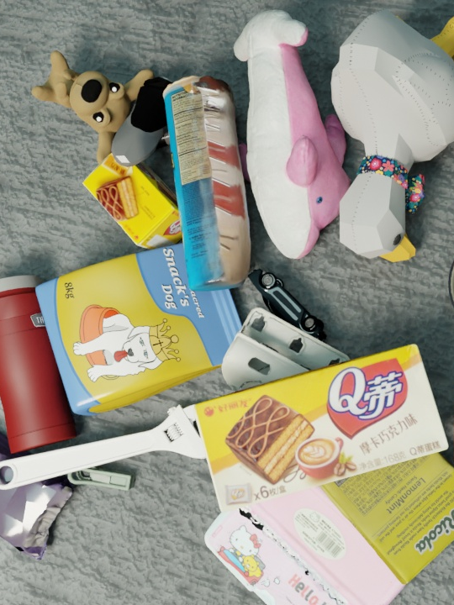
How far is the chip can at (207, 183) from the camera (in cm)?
85.7
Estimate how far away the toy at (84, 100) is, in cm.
93.2
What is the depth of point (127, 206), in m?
0.87
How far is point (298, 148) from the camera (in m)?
0.79
